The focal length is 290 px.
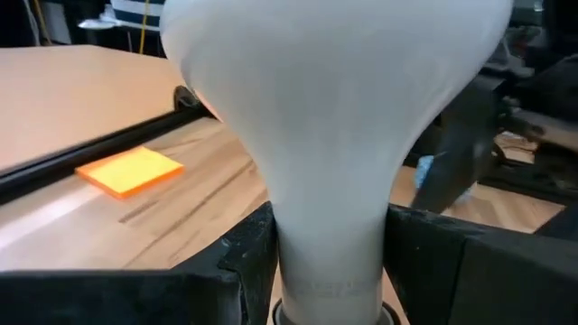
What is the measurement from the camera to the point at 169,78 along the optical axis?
2.419 ft

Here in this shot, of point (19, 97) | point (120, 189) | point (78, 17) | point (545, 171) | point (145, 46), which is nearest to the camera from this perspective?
point (120, 189)

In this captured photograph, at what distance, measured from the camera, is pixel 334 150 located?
7.2 centimetres

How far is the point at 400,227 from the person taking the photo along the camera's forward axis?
3.23 inches

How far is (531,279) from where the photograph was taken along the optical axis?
45 mm

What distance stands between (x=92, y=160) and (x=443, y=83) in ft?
1.192

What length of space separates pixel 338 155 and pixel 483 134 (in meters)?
0.112

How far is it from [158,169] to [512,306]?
1.082 feet

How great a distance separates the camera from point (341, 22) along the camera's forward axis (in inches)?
2.10

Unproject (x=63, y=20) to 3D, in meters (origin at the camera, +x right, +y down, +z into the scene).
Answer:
(-2.599, -1.656, 3.302)

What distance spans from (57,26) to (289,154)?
4554 mm

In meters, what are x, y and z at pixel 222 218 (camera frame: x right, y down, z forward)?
(-0.063, 0.049, 0.267)

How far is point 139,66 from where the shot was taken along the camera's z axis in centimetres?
83.2

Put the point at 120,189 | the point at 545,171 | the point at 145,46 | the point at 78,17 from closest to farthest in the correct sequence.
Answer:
1. the point at 120,189
2. the point at 545,171
3. the point at 145,46
4. the point at 78,17

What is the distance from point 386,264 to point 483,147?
0.329 feet

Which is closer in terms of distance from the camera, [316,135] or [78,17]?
[316,135]

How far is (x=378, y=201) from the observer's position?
0.083 meters

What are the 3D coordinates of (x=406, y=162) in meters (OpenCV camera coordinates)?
(0.159, -0.003, 0.401)

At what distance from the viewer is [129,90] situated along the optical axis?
60.5cm

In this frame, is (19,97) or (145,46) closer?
(19,97)

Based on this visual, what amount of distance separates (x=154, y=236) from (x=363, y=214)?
210mm

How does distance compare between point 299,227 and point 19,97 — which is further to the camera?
point 19,97

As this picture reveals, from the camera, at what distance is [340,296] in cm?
8.8
